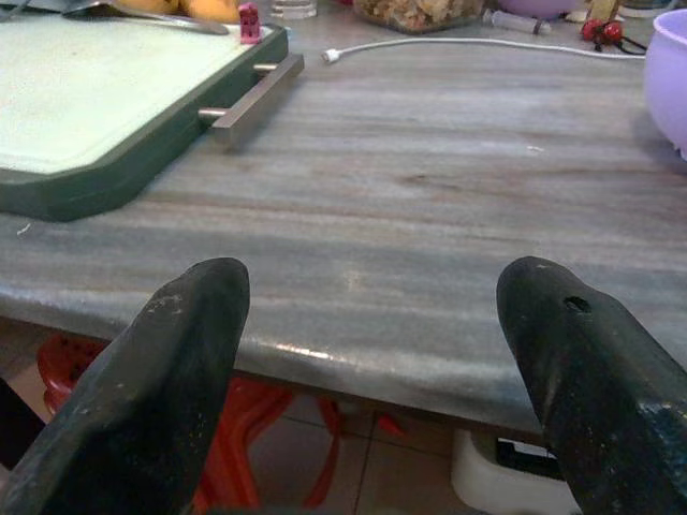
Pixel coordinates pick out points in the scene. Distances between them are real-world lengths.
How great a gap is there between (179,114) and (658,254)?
0.763 ft

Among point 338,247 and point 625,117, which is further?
point 625,117

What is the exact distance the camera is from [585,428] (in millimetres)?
65

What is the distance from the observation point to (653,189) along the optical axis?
0.679 ft

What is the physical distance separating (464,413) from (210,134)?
20.2cm

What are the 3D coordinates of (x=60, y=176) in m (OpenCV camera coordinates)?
(-0.115, -0.032, 0.174)

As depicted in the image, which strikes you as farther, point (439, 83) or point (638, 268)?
point (439, 83)

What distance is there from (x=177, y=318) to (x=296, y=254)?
0.099m

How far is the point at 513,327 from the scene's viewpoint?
0.302 feet

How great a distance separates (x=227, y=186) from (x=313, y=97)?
12.3 centimetres

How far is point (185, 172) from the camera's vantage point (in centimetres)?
21.5

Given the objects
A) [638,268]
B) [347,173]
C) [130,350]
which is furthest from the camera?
[347,173]

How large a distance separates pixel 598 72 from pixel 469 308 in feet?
1.003

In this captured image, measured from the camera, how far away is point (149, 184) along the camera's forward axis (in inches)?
8.14

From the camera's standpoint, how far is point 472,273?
0.160 meters

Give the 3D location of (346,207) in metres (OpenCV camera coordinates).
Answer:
(0.000, -0.022, 0.193)

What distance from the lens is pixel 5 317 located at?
6.04 inches

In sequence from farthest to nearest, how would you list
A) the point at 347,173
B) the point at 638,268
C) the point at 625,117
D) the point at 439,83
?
the point at 439,83, the point at 625,117, the point at 347,173, the point at 638,268

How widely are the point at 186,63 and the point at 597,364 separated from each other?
306 mm

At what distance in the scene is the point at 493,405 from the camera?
123 mm

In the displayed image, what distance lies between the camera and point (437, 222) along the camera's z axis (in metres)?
0.185

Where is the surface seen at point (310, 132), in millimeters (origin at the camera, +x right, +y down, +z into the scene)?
(-21, -72, 252)

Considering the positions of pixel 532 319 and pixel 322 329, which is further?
pixel 322 329
